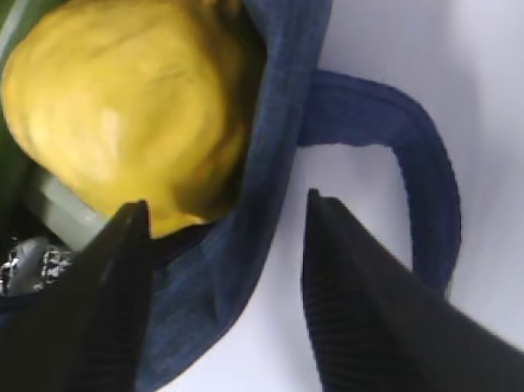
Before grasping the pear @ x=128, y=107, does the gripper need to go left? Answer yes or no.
yes

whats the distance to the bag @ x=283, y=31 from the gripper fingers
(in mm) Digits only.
45

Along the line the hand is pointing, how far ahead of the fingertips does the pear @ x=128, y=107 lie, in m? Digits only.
0.018

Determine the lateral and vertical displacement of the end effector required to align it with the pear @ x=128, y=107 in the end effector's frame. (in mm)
21 to the left, 22 up

